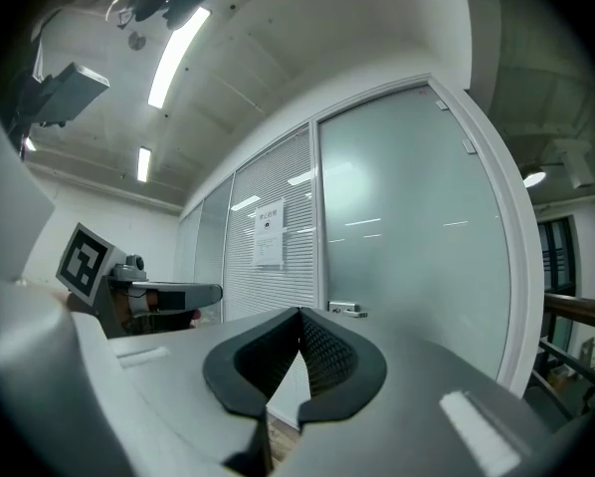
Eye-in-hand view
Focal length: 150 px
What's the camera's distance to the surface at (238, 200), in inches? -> The surface at (238, 200) sits about 56.2 inches away.
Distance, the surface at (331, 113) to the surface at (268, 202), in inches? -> 31.9 inches
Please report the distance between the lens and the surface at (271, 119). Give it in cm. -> That's 137.7 centimetres.
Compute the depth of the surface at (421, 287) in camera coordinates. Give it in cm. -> That's 48.0 centimetres.
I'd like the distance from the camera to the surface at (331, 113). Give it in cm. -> Maybe 86.8 centimetres.
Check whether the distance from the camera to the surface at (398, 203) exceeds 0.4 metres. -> Yes
